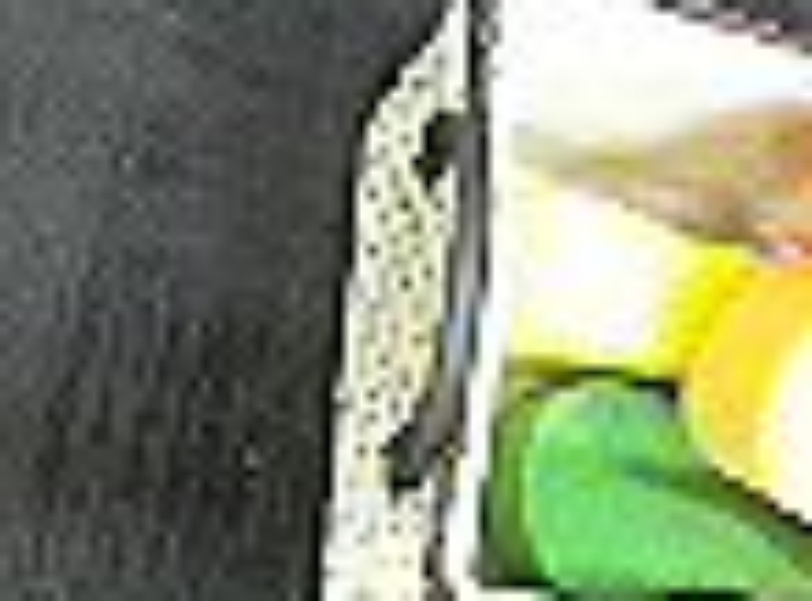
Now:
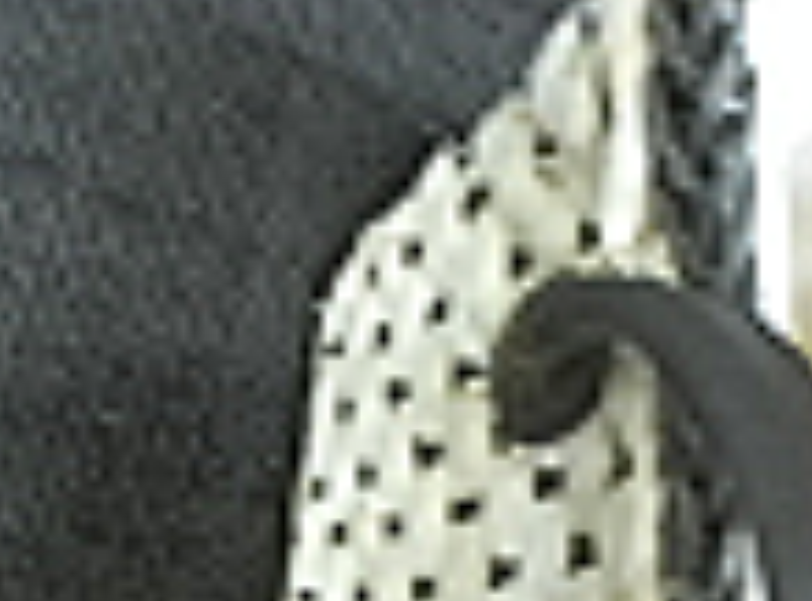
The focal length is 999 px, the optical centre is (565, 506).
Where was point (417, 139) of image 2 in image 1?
[407, 28]
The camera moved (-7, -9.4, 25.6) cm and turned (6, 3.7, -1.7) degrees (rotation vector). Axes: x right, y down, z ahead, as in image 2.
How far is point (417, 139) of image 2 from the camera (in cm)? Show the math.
Same point in image 1: (407, 28)
Lens distortion: small
Corrected for the turn = (407, 28) rotated by (-6, -3.7, 1.7) degrees = (361, 141)
Parallax in x = 361 - 417 = -56 px
Pixels from centre = 361 - 565 = -204 px
Depth = (focal length · move right - pixels from centre · move ahead) / parallax = (999 · (-7) - (-204) · 25.6) / (-56) = (-6993 - (-5222.4)) / (-56) = -1770.6 / (-56) = 31.6 cm
